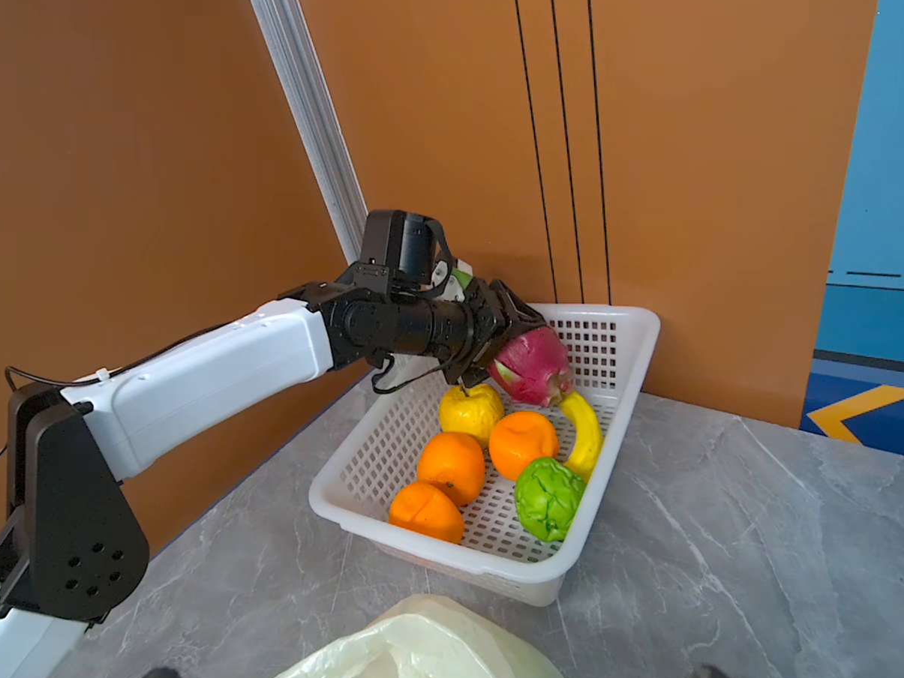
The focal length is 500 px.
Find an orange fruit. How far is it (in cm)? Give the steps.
Position in the image: (426, 513)
Edge pixels: (395, 499), (462, 519)
Size in pixels = sqrt((462 - 395)**2 + (519 - 499)**2) = 70 px
Actual size ~ 6.8 cm
Depth = focal length * actual size / size in pixels = 500 * 6.8 / 70 = 48.6 cm
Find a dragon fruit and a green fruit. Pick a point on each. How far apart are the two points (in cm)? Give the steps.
Dragon fruit: at (531, 372), depth ~ 57.4 cm
Green fruit: at (551, 487), depth ~ 46.0 cm
Gap across the image ~ 10.6 cm
Depth gap = 57.4 - 46.0 = 11.4 cm
Straight-line distance = sqrt(gap across the image**2 + depth gap**2) = sqrt(10.6**2 + 11.4**2) = 15.6 cm
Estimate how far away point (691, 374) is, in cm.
59.0
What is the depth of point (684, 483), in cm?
50.8
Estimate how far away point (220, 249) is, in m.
0.683
